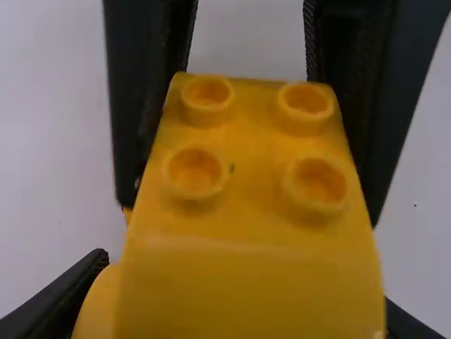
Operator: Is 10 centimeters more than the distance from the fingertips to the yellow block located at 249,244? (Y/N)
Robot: Y
